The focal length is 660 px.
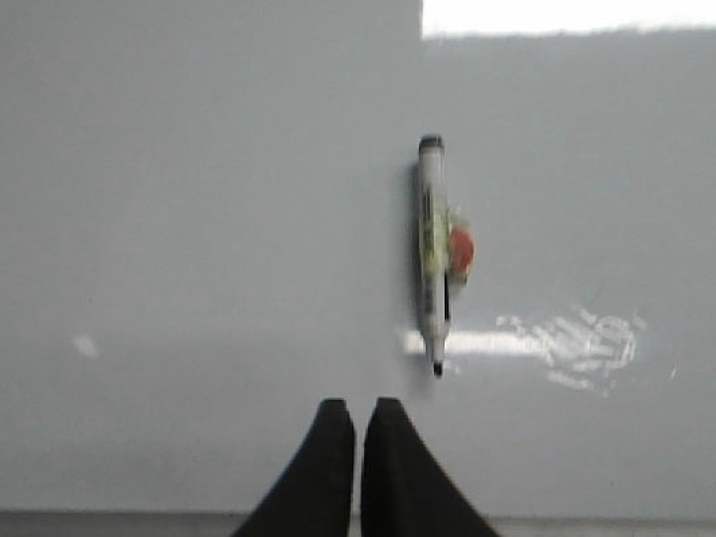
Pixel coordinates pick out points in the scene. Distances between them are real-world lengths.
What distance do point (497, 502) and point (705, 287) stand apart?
0.551 ft

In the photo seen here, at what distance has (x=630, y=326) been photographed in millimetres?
373

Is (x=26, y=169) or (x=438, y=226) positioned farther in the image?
(x=26, y=169)

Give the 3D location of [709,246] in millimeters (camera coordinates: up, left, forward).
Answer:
(13, -201, 380)

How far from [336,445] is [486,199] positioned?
0.309 meters

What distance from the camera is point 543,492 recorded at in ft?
1.185

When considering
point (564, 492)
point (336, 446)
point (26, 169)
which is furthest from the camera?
point (26, 169)

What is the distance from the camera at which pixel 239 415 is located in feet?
1.213

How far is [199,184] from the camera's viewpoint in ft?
1.282

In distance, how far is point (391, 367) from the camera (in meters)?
0.372

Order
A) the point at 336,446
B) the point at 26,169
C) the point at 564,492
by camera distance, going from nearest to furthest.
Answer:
the point at 336,446, the point at 564,492, the point at 26,169

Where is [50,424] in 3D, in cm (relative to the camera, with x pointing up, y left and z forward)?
(-8.6, 16.9, 37.1)

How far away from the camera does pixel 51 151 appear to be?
0.396 meters

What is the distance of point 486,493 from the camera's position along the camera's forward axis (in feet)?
1.186

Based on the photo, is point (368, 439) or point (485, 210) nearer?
point (368, 439)

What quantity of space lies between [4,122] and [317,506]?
39.8cm

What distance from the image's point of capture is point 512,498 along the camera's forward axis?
1.184 feet

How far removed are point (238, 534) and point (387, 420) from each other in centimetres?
3.6

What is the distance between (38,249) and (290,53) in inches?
7.41

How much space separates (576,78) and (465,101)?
0.068 m

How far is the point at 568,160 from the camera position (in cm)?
38.9

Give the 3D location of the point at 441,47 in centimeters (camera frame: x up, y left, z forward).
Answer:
(13.5, -5.1, 40.3)

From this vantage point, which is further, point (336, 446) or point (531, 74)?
point (531, 74)
